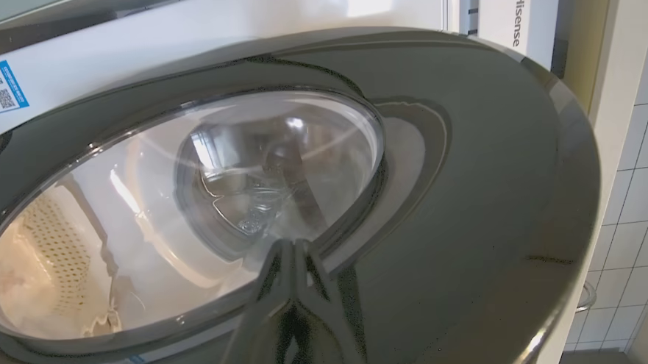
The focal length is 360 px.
What distance separates point column 235, row 8 from the camera in meters? Reply in plain English.
Looking through the camera, point column 235, row 8 is about 0.42 m away.

What distance separates point column 232, row 15 from the camera in meters? Reply in plain English.
Looking through the camera, point column 232, row 15 is about 0.42 m away.

What distance separates point column 296, row 27 from the camera in meters? Reply in plain English.
Looking through the camera, point column 296, row 27 is about 0.42 m away.

What distance separates point column 128, row 2 from the camera in meters? Reply in plain English.
Looking through the camera, point column 128, row 2 is about 0.41 m away.

What distance separates point column 168, row 21 from the camera in meters? Reply in plain English.
Looking through the camera, point column 168, row 21 is about 0.42 m away.

What distance separates point column 248, row 23 from the camera in meters? Reply in plain English.
Looking through the camera, point column 248, row 23 is about 0.42 m away.

Please report the distance between the lens and point column 113, row 70. (Unit: meters) Reply in plain English.
The camera sees point column 113, row 70 at a depth of 0.45 m.

